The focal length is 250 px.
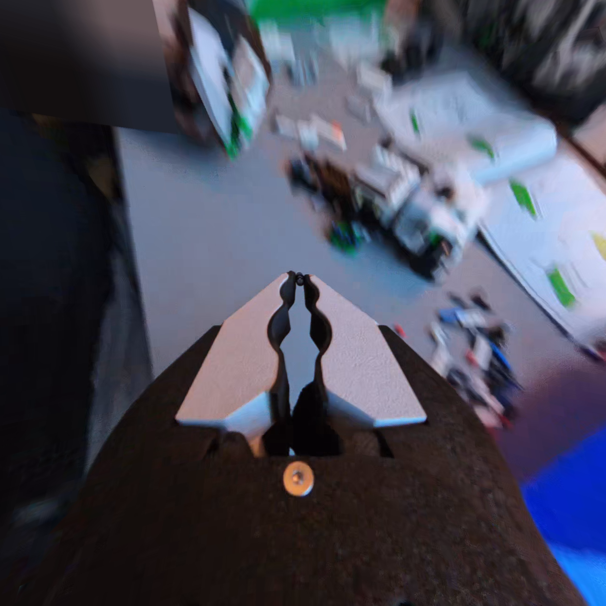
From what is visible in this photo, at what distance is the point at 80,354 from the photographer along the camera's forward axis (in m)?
0.266

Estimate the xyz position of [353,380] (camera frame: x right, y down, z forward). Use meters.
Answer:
(0.015, 0.022, 0.074)

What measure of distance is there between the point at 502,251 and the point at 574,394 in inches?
5.86

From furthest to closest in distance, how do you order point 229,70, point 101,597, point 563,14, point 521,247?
point 563,14 > point 521,247 > point 229,70 > point 101,597

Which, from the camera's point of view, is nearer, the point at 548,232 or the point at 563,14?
the point at 548,232

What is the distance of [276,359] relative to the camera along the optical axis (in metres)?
0.081

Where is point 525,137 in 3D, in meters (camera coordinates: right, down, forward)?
(0.282, -0.211, 0.323)

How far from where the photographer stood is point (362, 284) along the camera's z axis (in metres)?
0.263

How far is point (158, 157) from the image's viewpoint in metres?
0.319

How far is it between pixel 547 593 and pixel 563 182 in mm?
433

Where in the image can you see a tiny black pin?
[299, 278]

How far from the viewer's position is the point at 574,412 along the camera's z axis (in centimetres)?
22.1

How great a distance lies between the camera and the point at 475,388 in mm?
221

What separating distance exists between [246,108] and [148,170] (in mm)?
190

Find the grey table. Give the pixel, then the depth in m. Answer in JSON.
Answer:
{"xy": [203, 229], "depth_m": 0.281}

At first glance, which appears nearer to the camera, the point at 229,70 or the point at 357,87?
the point at 229,70

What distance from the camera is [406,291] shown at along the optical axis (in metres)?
0.262

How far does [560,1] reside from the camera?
32.3 centimetres

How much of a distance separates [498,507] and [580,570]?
163 mm
